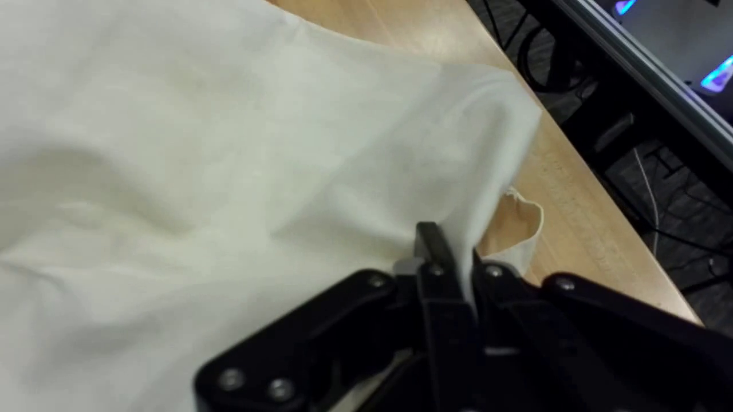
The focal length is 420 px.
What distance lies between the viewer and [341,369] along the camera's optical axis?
0.348 feet

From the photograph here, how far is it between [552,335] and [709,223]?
5.965 feet

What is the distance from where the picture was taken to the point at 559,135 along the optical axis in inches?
13.55

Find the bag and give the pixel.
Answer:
[517, 256]

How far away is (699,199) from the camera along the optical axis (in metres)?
1.529

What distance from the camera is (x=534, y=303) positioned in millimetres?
103

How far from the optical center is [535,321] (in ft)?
0.315

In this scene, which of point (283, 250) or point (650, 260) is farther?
point (650, 260)

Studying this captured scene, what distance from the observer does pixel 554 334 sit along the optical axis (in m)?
0.092

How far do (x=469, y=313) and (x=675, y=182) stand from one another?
72.15 inches

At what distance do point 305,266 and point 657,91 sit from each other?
562 mm

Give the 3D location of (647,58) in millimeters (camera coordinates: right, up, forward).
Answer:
(369, 195, 554)

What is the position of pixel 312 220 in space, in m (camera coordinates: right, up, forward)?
(-0.028, -0.007, 0.214)

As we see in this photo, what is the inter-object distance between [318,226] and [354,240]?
2.0 cm

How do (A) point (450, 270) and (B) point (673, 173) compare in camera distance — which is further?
(B) point (673, 173)

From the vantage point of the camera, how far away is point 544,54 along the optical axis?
3.809ft

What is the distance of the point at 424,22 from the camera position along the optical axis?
0.381 m

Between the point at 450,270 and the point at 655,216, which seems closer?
the point at 450,270
